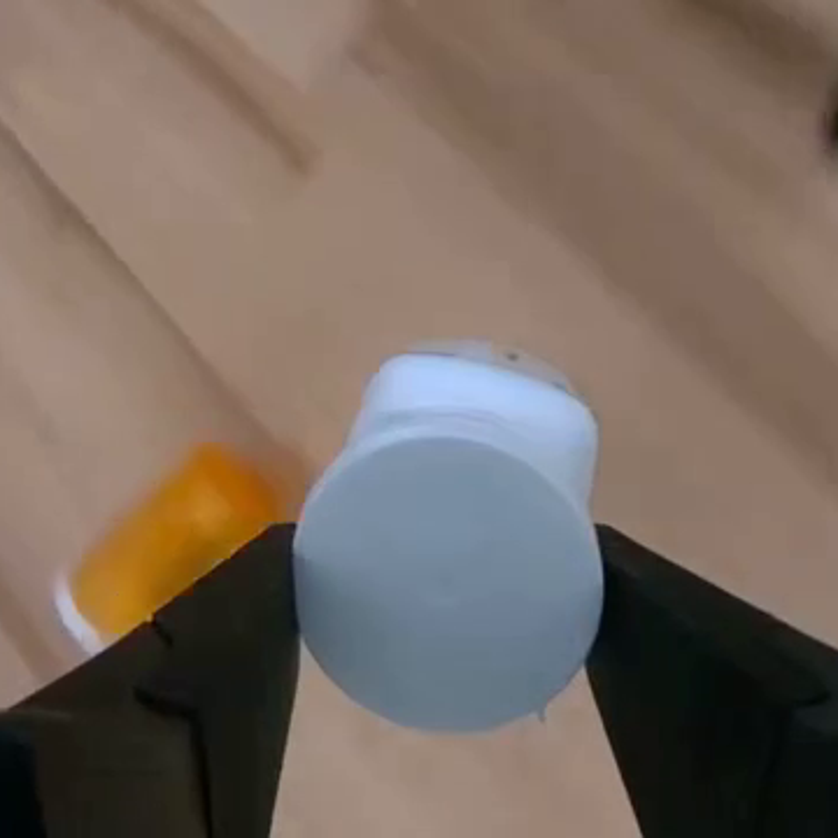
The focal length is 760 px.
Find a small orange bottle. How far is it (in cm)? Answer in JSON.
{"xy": [210, 508], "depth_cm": 23.8}
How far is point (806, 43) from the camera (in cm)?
21.6
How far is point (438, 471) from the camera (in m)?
0.091
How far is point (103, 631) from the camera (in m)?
0.235
